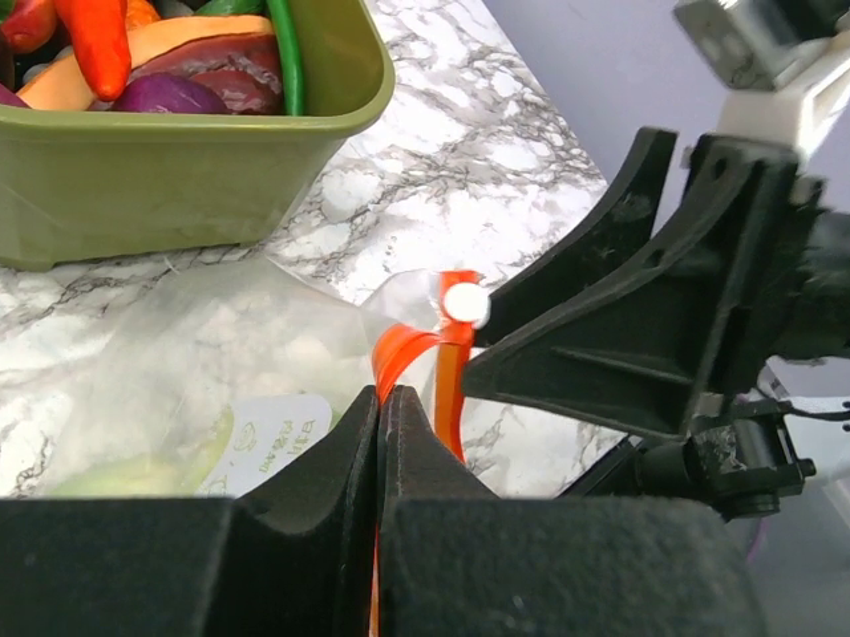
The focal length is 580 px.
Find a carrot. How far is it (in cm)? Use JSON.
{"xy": [108, 47], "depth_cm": 30.8}
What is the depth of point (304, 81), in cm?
44.3
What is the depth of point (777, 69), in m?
0.187
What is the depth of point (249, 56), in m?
0.419
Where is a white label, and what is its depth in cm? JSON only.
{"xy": [280, 424], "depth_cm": 40.9}
